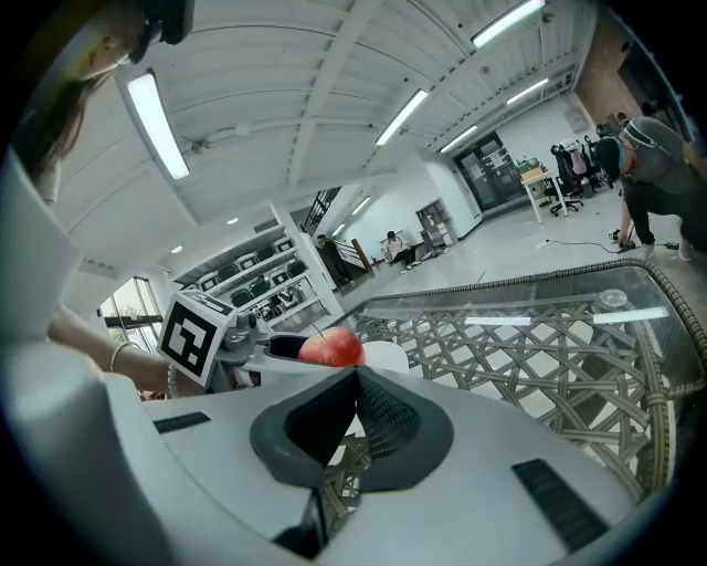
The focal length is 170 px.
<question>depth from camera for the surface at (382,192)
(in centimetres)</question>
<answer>Looks like 524.3 centimetres.</answer>
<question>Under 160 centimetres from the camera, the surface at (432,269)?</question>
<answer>No</answer>
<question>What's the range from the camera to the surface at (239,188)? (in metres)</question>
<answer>About 2.344 metres from the camera.</answer>
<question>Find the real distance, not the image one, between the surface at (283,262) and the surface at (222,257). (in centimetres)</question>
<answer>approx 101.7 centimetres</answer>
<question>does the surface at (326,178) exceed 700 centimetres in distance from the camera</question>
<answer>No</answer>
